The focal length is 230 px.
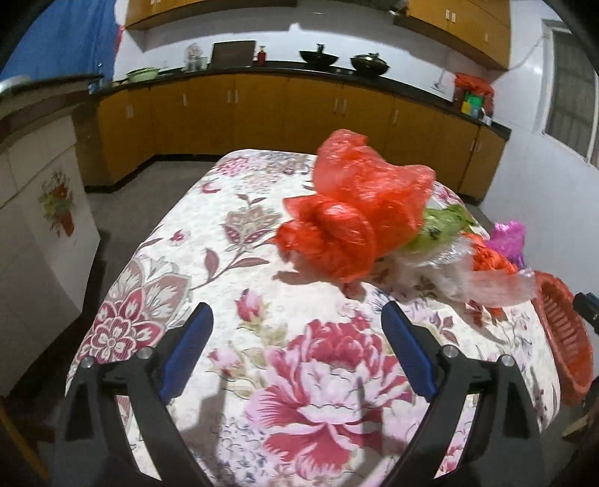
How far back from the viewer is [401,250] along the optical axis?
19.3 cm

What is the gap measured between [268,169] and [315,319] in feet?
0.999

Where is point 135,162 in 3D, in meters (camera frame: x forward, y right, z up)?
(1.387, -1.271, 0.644)

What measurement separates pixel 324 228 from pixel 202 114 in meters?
1.715

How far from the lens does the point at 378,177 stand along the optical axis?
0.655ft

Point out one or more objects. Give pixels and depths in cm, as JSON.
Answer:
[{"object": "tabletop", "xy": [232, 210], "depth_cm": 29.5}]

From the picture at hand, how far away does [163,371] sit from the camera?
60 mm

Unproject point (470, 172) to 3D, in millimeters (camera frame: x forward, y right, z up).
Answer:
(1502, 1492, 620)

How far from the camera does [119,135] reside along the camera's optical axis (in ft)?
3.658

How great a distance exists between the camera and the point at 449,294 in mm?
201

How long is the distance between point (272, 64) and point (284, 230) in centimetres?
209.4

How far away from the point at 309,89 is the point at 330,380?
1618 millimetres

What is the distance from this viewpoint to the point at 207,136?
5.013ft

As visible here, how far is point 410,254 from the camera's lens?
192 millimetres

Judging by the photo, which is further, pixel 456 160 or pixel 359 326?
pixel 456 160

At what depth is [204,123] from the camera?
4.787ft

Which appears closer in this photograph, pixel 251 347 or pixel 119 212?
pixel 251 347

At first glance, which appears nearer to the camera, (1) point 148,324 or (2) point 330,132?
(1) point 148,324
